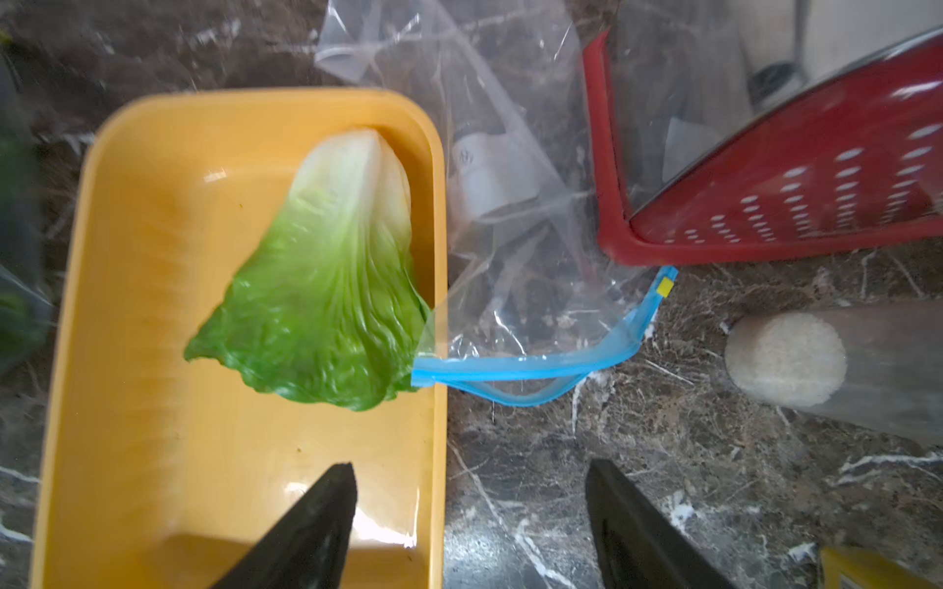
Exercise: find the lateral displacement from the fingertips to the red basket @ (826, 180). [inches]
Right: 6.1 inches.
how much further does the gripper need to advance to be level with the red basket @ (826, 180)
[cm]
8.7 centimeters.
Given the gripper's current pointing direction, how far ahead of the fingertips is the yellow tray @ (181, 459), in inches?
4.6 inches.
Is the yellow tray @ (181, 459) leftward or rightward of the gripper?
Left.
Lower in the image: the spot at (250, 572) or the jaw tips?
The spot at (250, 572).
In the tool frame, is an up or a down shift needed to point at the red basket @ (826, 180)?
Up.
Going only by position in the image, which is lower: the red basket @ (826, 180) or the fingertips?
The fingertips.
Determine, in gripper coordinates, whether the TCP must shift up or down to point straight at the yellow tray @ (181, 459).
Down.
